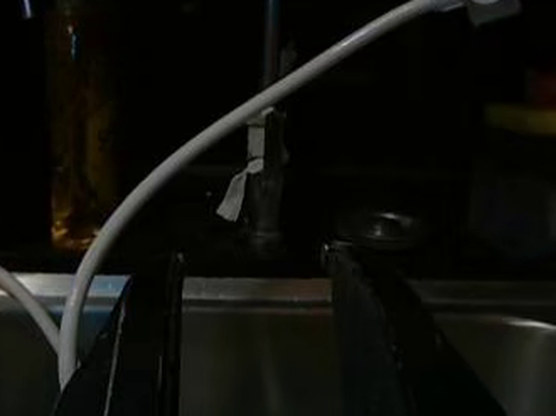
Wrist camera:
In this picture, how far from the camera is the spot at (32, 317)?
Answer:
approximately 507 mm
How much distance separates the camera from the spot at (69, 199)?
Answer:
approximately 552 mm
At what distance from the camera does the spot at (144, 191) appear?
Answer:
approximately 427 mm
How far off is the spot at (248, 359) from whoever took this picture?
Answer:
approximately 517 mm
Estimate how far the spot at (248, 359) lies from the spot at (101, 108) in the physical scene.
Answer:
approximately 228 mm
